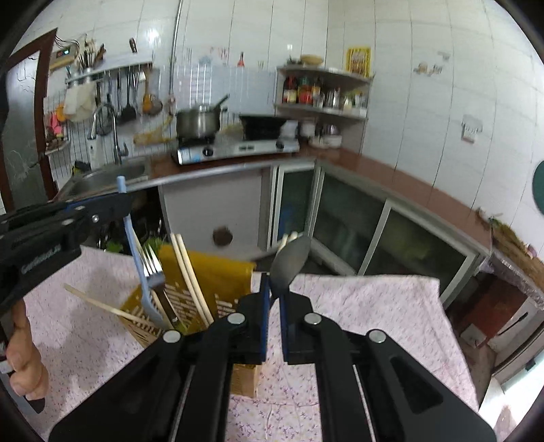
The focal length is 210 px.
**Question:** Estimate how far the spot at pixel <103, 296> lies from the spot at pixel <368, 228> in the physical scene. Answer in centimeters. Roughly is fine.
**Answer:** 119 centimetres

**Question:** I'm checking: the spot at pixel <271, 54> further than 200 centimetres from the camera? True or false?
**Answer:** false

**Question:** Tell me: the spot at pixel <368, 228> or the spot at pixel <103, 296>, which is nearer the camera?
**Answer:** the spot at pixel <103, 296>

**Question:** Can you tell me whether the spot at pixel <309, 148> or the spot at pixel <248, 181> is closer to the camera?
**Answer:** the spot at pixel <248, 181>

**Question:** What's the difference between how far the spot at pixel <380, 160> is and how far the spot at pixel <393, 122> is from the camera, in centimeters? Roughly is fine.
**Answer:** 21 centimetres

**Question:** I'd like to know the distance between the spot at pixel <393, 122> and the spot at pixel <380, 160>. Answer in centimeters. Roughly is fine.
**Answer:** 34 centimetres

